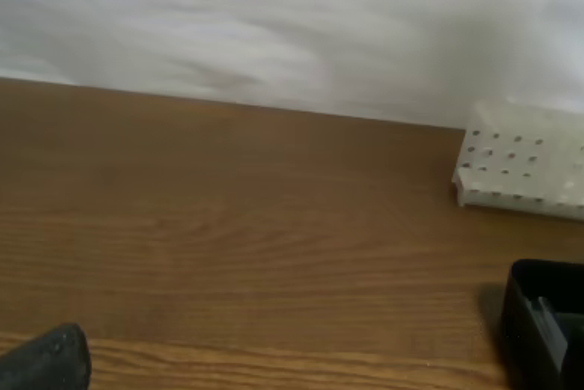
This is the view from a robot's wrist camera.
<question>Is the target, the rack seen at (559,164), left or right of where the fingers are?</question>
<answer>With respect to the fingers, the rack is located on the right.</answer>
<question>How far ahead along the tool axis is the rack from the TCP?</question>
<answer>The along-axis distance from the fingertips to the rack works out to 0.357 m.</answer>
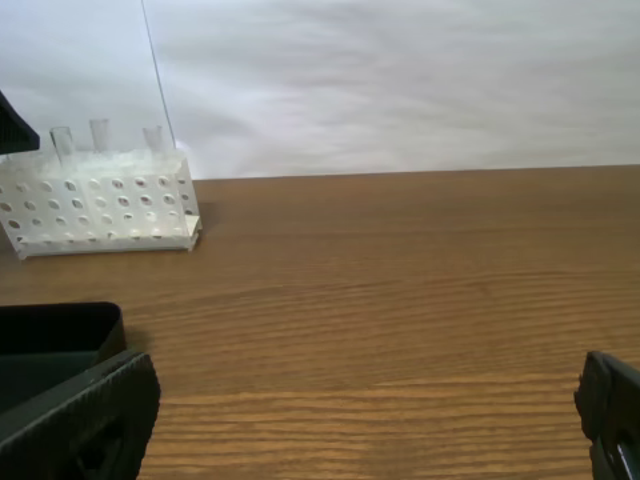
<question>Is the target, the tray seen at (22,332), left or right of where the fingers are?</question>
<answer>With respect to the fingers, the tray seen at (22,332) is located on the left.</answer>
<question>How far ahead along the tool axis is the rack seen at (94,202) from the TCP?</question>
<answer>The along-axis distance from the fingertips to the rack seen at (94,202) works out to 0.287 m.</answer>
